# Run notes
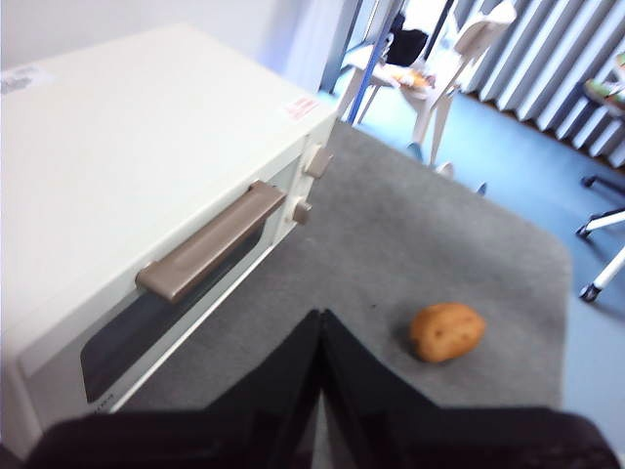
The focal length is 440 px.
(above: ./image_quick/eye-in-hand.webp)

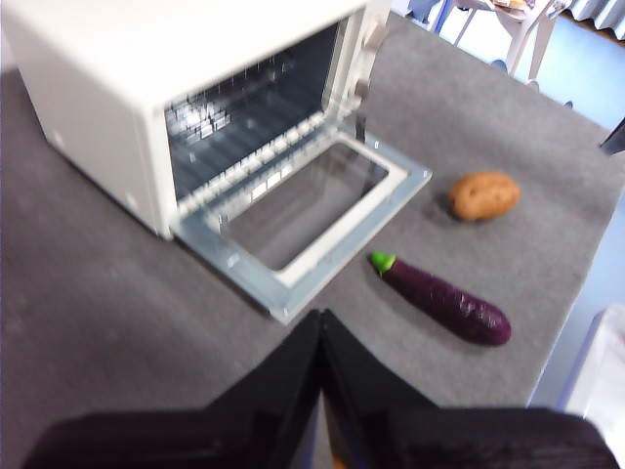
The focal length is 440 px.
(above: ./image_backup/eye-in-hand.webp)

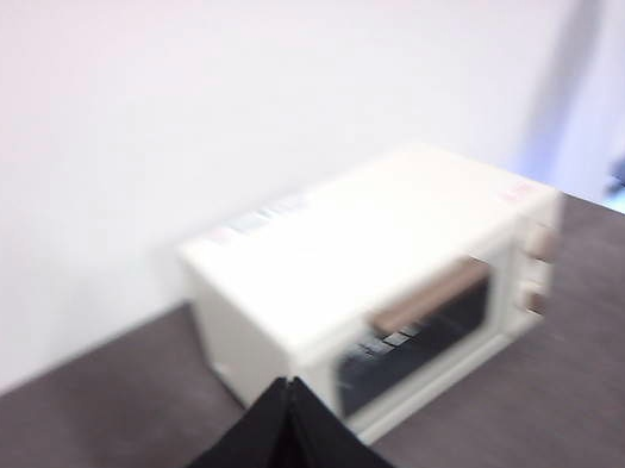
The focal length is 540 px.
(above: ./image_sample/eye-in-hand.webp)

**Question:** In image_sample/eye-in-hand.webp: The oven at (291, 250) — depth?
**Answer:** 21.1 inches.

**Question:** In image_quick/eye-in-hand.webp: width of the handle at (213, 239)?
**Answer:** 1.1 inches.

